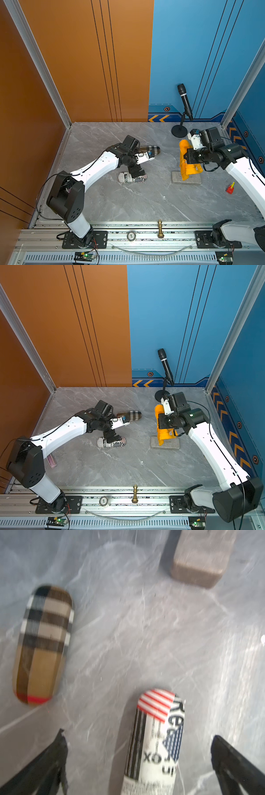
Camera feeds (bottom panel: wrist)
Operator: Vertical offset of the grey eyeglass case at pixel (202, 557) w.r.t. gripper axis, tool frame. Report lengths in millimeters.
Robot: 111 mm up.
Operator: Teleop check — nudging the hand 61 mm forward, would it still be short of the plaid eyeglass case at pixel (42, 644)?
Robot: Yes.
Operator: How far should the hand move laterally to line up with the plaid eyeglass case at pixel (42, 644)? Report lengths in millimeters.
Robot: 130 mm to the left.
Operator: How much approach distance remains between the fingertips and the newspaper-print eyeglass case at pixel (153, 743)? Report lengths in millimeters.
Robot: 47 mm.
